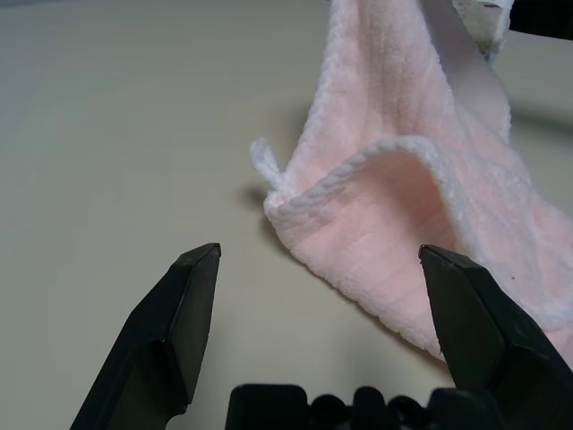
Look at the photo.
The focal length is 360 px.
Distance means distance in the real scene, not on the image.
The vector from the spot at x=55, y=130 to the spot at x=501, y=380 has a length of 0.40 m.
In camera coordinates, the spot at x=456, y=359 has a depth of 0.09 m.
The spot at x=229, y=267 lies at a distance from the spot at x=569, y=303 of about 0.20 m.
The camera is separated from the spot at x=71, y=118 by 0.36 m.
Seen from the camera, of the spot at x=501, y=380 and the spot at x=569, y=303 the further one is the spot at x=569, y=303.
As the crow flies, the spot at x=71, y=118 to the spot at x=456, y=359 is 0.41 m.
